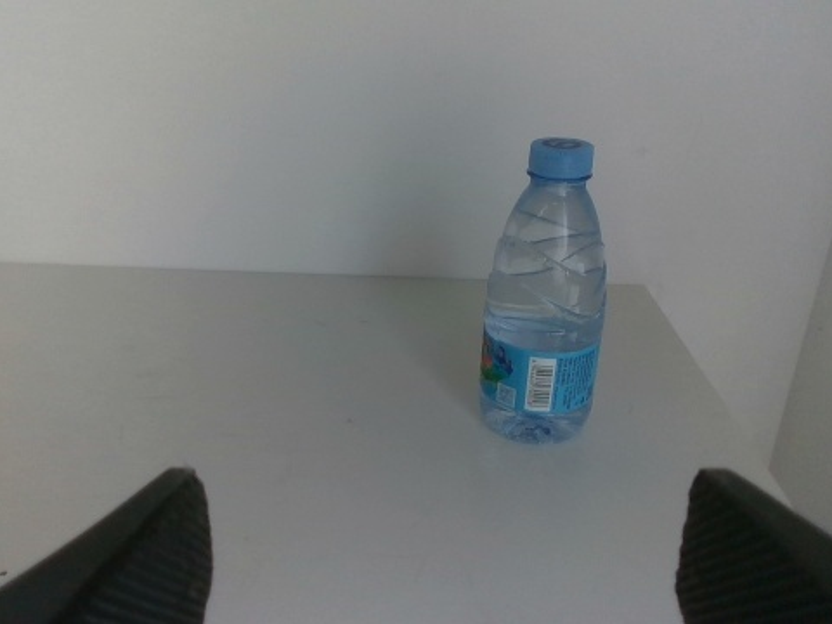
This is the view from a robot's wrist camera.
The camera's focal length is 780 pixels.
Would the fingers be to the left of the bottle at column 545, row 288 in this picture? Write 1 for yes and 0 for no. 1
in the photo, does the blue cap at column 560, row 156 have to go down or up to get to the colourful label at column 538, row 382? Down
Which way must the colourful label move, left or right in the image, to line up with the gripper? Left
